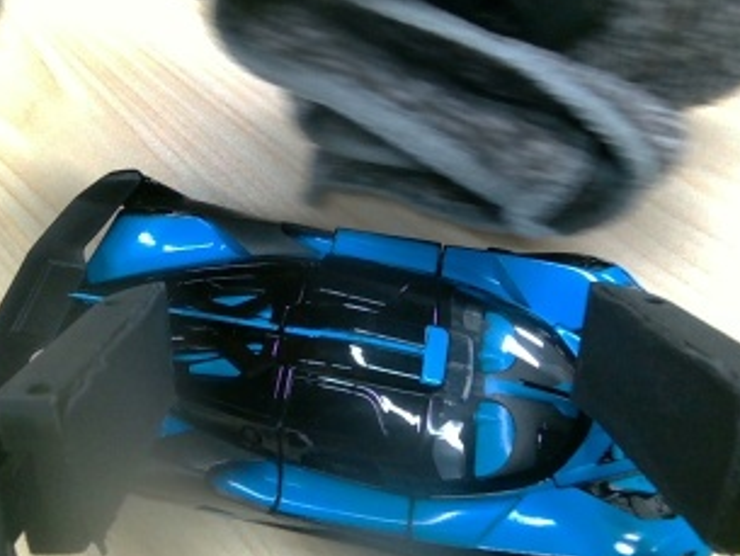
From the camera, how far is the point at (697, 358)? (in centimeters) Leave out the unit. 6.8
Find the distance between the point at (411, 430) and the point at (168, 69). (in centimeters) Leave out the unit. 16.3
The point at (168, 69) — depth? (in centimeters) Leave out the unit. 19.0
How big is the depth gap between the point at (18, 23) and the point at (115, 331)? (in centimeters) Leave out the unit. 13.7
